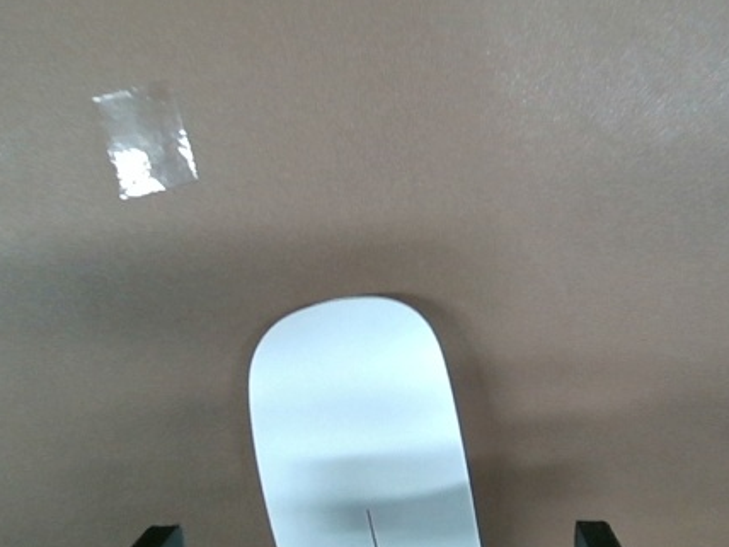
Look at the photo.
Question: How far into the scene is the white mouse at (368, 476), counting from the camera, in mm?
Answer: The camera is 189 mm from the white mouse at (368, 476).

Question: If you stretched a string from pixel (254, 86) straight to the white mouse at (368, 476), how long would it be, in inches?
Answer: They're about 4.5 in apart.

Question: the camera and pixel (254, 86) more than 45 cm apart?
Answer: Nope

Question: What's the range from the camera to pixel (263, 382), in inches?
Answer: Around 7.5 in.

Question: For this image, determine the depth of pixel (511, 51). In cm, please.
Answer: It's 18.3 cm away.

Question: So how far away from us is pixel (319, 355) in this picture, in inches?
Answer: Around 7.4 in.

